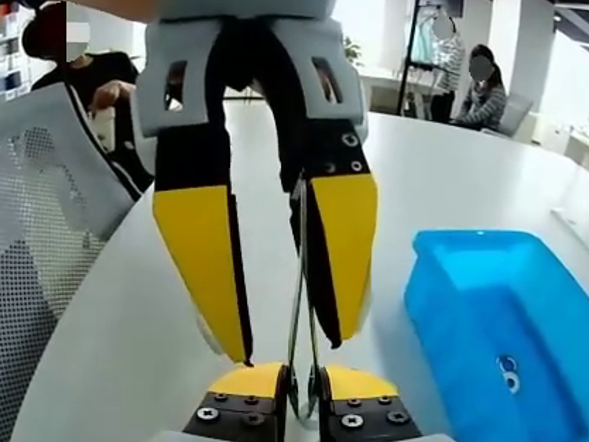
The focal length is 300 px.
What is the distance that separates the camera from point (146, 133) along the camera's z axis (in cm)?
8.1

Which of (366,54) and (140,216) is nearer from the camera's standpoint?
(140,216)

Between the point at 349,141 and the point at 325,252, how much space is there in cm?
3.8

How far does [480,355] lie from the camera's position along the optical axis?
104 mm

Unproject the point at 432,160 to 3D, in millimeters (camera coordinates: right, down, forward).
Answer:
(226, -102, 447)

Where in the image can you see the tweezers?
(294,335)

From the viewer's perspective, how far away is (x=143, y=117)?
8.1cm

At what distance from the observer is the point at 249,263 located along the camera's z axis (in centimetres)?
22.2

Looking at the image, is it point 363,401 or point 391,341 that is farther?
point 391,341

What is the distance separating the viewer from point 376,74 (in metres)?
2.128

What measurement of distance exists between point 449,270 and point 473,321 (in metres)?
0.075

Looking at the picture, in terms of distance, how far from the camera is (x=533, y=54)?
2432mm

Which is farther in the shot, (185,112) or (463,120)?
(463,120)

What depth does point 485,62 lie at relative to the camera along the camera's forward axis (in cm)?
150.9

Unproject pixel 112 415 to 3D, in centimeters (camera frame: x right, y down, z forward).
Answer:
(-9.7, 10.0, 10.9)

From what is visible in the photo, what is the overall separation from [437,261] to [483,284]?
89mm

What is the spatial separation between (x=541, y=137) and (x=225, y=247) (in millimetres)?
3643

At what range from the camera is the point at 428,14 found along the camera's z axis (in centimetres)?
140.0
